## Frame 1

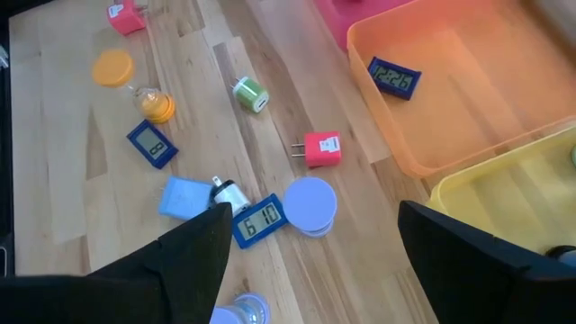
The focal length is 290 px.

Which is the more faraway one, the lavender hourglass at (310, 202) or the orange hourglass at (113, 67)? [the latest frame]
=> orange hourglass
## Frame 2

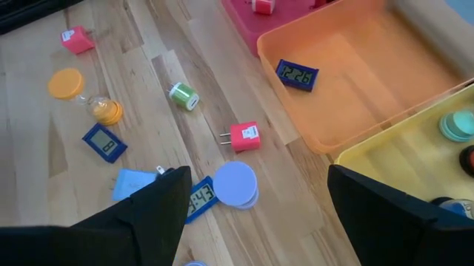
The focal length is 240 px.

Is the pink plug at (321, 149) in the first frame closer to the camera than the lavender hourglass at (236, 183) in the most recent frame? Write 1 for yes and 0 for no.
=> 0
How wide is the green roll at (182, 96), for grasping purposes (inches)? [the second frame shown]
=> 1.7
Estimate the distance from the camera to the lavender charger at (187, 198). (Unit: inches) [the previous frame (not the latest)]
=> 12.8
